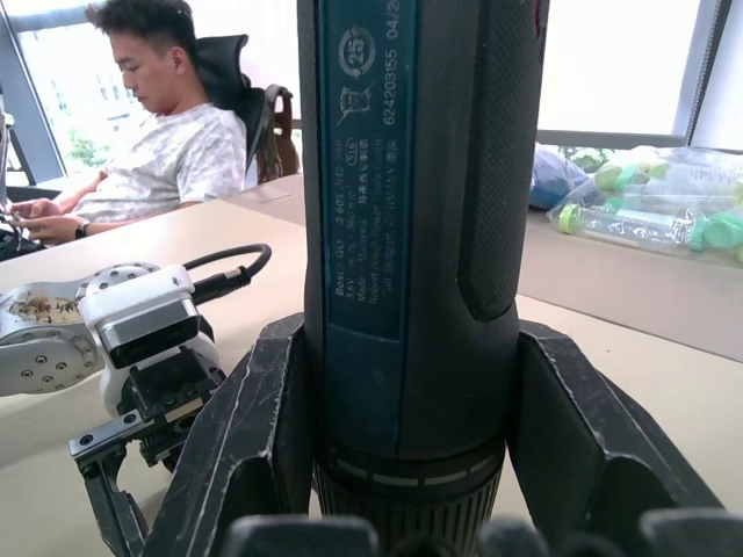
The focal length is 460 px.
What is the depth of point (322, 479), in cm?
8.5
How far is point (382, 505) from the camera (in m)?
0.08
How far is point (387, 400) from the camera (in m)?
0.07
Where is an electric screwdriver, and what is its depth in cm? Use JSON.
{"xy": [422, 89], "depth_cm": 5.8}
